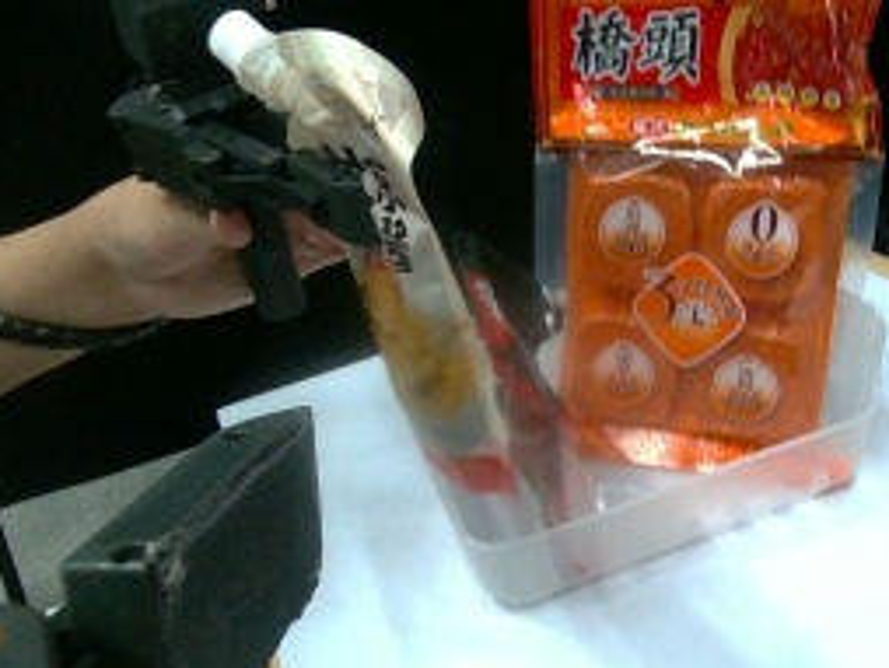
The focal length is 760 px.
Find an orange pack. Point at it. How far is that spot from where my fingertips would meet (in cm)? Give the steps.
Where the fingertips would meet: at (597, 463), depth ≈ 11.2 cm
Orange pack: at (705, 99), depth ≈ 38.3 cm
Forward = object depth − fingertip depth = 38.3 − 11.2 = 27.1 cm
Right of the fingertips ≈ 7.6 cm
Down from the fingertips ≈ -16.8 cm
Straight-line distance = √(forward² + right² + down²) = √(27.1² + 7.6² + (-16.8)²) = 32.8 cm
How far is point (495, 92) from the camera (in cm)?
119.0
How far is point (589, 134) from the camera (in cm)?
40.5
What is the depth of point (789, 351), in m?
0.41
